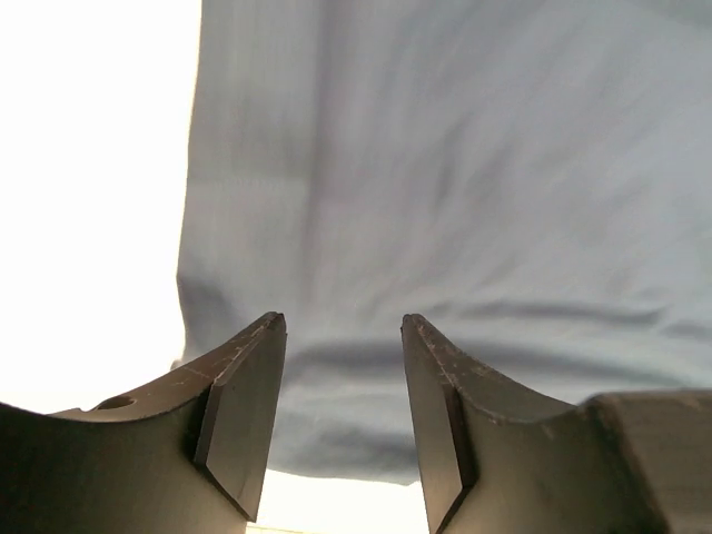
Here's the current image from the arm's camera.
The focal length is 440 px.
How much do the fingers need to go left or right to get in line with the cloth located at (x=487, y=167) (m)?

0.066 right

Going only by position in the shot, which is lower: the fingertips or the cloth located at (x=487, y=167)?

the fingertips

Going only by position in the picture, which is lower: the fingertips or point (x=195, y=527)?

point (x=195, y=527)

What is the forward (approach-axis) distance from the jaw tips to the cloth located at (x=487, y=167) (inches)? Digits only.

3.2

